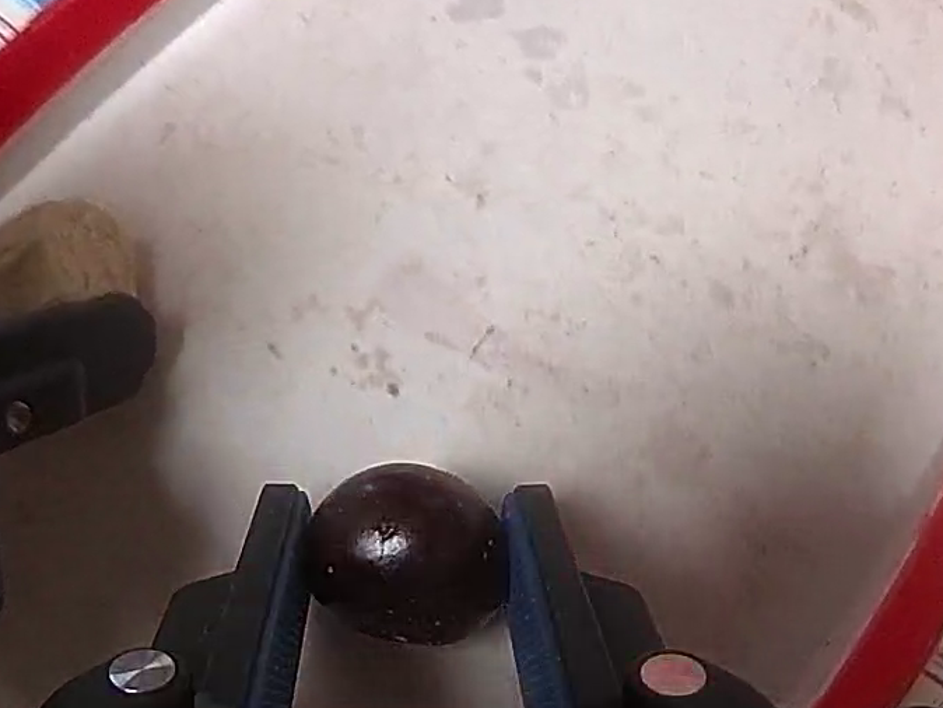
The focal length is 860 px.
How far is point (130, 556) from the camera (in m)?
0.14
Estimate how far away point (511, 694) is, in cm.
11.6
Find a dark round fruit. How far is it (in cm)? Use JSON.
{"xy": [405, 549], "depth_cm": 10.5}
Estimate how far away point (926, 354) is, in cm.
12.8
